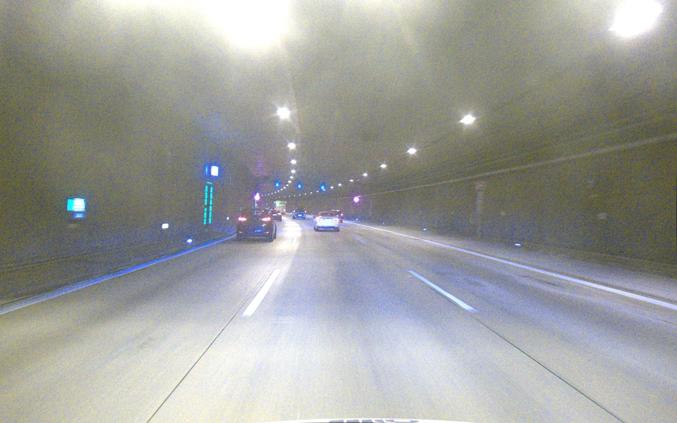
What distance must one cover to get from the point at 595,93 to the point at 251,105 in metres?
11.7

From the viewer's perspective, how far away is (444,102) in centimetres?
1880

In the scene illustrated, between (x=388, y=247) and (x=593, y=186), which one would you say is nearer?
(x=593, y=186)

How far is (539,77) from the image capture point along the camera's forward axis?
48.4 feet

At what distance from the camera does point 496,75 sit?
14993mm

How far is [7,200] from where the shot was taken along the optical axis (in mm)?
11322

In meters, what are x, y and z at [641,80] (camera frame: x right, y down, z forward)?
(7.59, -3.12, 14.55)

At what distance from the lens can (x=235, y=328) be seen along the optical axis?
7455mm

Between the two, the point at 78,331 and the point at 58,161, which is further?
the point at 58,161

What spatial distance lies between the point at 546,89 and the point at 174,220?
646 inches

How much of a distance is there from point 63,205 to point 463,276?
9872mm

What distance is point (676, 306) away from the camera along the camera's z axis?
31.3ft

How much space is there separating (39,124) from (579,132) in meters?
18.3

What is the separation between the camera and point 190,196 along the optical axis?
2821 cm

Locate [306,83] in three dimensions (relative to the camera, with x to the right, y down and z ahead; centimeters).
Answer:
(-112, -352, 1689)

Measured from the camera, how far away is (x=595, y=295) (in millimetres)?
10815

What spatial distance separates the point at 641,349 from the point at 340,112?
16.3m

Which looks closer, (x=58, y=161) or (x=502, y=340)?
(x=502, y=340)

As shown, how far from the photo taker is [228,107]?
21619mm

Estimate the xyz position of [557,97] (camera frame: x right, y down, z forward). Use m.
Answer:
(6.44, -3.16, 17.14)

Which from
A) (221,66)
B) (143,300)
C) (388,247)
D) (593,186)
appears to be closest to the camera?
(143,300)

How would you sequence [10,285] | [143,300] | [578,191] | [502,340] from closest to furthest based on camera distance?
[502,340], [143,300], [10,285], [578,191]

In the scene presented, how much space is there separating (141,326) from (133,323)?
348 millimetres
